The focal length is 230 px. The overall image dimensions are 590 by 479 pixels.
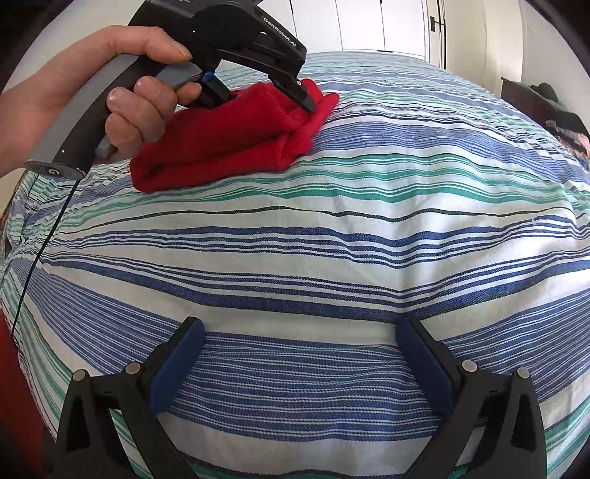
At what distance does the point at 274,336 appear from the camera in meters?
0.09

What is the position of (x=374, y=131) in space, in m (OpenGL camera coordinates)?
(0.072, 0.114, -0.181)

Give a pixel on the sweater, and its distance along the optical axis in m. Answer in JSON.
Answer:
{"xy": [229, 140], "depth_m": 0.166}

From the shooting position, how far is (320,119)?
0.20m

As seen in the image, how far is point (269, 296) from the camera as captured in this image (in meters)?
0.10

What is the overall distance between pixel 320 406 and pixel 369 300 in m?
0.05

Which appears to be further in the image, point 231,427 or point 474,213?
point 474,213

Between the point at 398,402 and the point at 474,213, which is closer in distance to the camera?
the point at 398,402

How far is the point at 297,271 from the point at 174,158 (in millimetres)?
164

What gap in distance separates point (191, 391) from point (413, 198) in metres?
0.16

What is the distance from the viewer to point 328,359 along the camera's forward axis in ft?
0.28

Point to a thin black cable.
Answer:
[37,258]

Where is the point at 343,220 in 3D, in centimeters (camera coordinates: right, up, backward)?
(2.6, 1.9, -12.4)

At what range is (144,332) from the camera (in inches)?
3.82

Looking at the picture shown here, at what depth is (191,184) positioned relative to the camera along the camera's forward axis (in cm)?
18.0

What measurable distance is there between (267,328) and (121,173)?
1.176ft

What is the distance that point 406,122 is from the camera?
187 mm

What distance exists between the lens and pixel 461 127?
16.8 cm

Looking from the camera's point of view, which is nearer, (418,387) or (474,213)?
(418,387)
